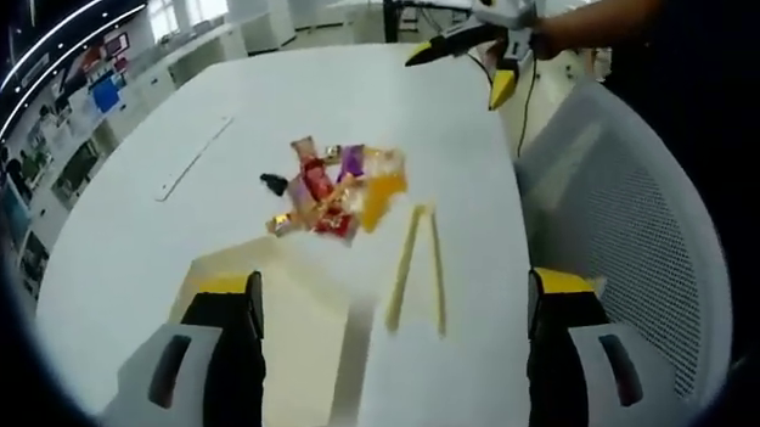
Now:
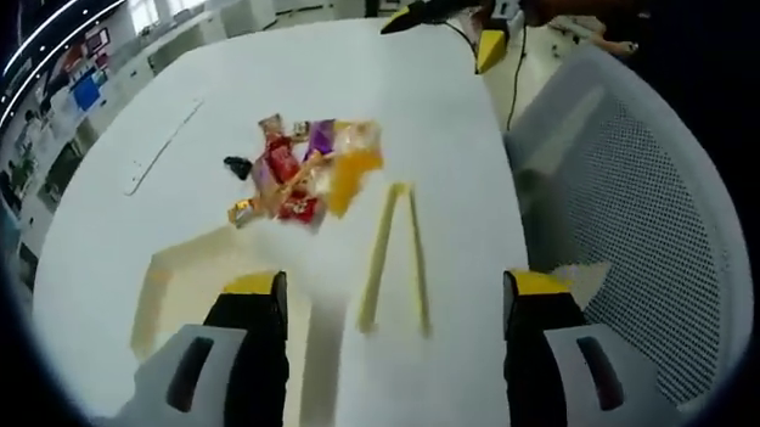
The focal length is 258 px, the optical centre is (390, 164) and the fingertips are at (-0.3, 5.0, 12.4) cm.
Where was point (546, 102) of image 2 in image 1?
[552, 135]
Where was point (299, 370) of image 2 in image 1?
[334, 366]
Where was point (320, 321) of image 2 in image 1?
[353, 324]
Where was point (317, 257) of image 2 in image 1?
[351, 267]
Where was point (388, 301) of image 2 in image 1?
[411, 306]
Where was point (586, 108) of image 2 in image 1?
[588, 139]
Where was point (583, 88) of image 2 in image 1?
[584, 121]
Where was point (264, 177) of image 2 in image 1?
[302, 194]
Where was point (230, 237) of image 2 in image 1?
[270, 247]
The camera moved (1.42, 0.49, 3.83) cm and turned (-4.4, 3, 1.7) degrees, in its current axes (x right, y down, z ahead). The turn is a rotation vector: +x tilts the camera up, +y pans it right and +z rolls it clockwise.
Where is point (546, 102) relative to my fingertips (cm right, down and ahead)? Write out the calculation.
Match in image 1: (552, 135)
Lens distortion: too large to triangulate
Estimated depth ≈ 26.1 cm
Right of the camera ≈ 18.8 cm
Down from the camera ≈ -7.4 cm
Offset = (right, down, depth) − fingertips = (18.8, -7.4, 26.1) − (-0.3, 5.0, 12.4) = (19.1, -12.4, 13.7) cm
Between the fingers? no
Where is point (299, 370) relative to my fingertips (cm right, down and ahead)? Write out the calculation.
Match in image 1: (334, 366)
Lens distortion: too large to triangulate
Estimated depth ≈ 14.0 cm
Right of the camera ≈ -6.9 cm
Down from the camera ≈ 15.7 cm
Offset = (right, down, depth) − fingertips = (-6.9, 15.7, 14.0) − (-0.3, 5.0, 12.4) = (-6.6, 10.7, 1.6) cm
Between the fingers? no
